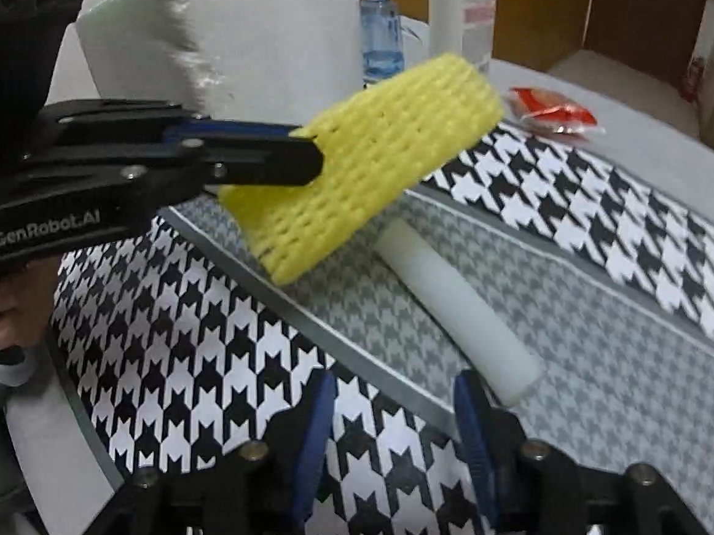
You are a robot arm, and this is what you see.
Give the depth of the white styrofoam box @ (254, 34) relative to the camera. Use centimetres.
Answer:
~17.8cm.
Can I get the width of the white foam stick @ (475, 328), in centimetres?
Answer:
~2.1cm.
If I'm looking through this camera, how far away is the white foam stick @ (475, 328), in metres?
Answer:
~0.155m.
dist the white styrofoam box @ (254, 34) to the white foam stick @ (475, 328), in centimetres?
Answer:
~20.6cm.
